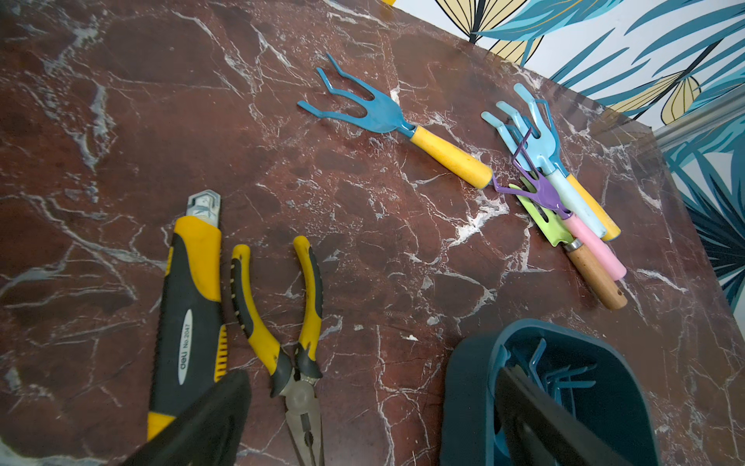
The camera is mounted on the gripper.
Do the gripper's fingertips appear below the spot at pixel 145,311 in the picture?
Yes.
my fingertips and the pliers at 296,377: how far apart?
10.2 centimetres.
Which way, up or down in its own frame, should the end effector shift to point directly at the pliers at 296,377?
Down.
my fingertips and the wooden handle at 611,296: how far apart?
35.9 centimetres.
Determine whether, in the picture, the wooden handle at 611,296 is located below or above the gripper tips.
Above.
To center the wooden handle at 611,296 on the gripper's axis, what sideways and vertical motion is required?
Right 28.7 centimetres, down 11.7 centimetres.
